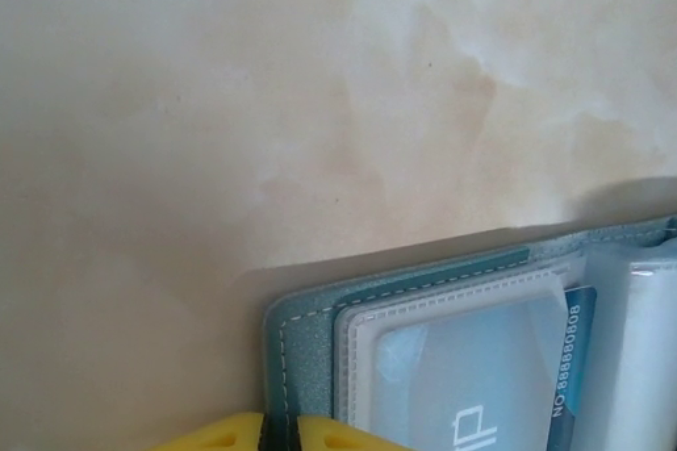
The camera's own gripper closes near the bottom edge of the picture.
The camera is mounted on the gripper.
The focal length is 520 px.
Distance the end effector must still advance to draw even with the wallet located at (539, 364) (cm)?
2.2 centimeters
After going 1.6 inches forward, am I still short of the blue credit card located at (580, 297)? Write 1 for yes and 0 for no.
0
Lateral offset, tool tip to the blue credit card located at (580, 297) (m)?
0.067 meters to the right
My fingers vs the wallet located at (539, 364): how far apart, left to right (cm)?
5.7 centimeters to the right
